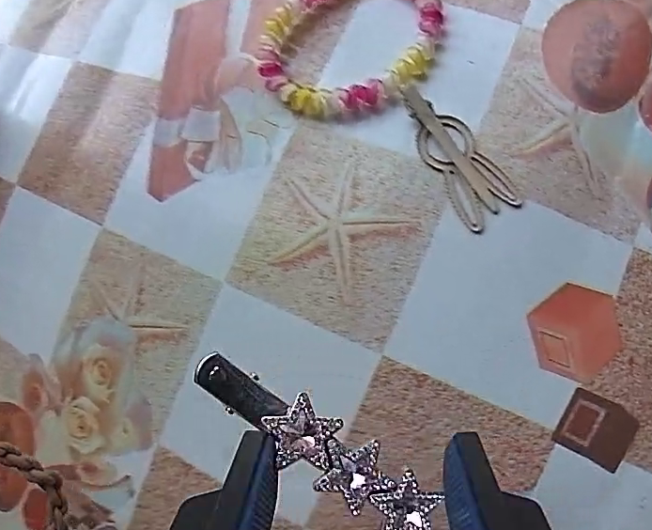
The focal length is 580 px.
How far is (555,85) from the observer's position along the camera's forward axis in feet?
0.620

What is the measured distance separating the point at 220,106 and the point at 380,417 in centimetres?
13.4

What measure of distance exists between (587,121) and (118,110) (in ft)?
0.627

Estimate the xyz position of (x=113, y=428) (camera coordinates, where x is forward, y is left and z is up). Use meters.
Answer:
(0.211, 0.085, -0.063)

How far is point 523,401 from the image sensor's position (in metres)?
0.173

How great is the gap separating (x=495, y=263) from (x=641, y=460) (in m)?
0.082

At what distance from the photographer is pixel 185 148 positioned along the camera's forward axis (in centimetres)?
22.4

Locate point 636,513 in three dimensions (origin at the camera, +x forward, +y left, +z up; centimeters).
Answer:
(15.5, -10.0, -8.0)

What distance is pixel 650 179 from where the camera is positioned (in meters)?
0.174

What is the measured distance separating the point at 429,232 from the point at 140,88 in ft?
0.465

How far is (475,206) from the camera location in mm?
188

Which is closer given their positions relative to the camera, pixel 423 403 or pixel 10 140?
pixel 423 403

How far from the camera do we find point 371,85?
0.199 meters

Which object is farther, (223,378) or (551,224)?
(551,224)

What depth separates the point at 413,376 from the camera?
0.184 metres

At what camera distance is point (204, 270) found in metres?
0.212

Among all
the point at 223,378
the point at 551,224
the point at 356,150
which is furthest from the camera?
the point at 356,150

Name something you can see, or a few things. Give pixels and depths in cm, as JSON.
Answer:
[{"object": "silver star hair clip", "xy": [346, 464], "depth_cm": 13.6}]
